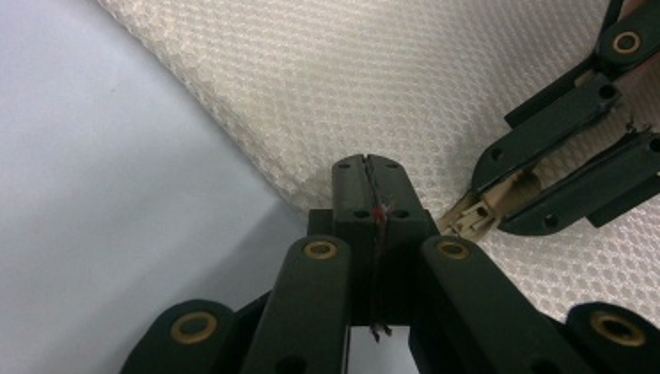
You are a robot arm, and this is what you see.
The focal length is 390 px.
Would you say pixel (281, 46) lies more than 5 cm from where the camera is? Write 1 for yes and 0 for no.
1
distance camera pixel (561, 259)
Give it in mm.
117
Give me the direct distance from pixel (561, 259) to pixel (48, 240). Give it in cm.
14.3
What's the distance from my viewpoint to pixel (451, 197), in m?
0.107
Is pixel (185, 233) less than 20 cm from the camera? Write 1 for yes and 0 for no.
1
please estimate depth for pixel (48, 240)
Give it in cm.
9.7
